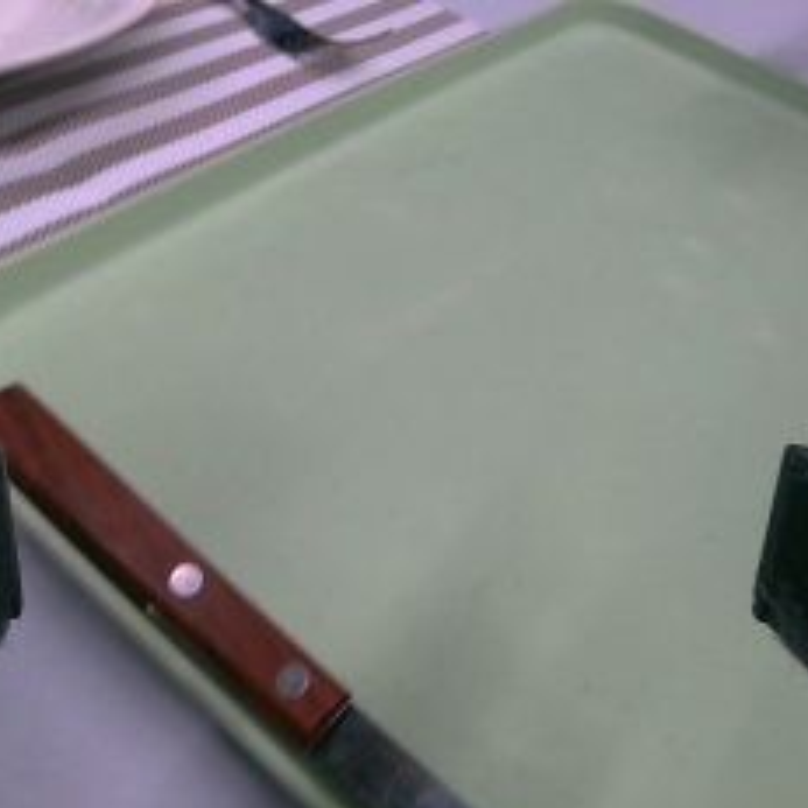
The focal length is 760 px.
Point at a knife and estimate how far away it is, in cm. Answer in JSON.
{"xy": [173, 582], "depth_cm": 13.9}
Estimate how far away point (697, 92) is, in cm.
34.8
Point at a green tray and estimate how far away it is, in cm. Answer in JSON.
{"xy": [449, 348], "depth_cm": 21.3}
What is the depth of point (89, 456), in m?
0.149
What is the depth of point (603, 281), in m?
0.244
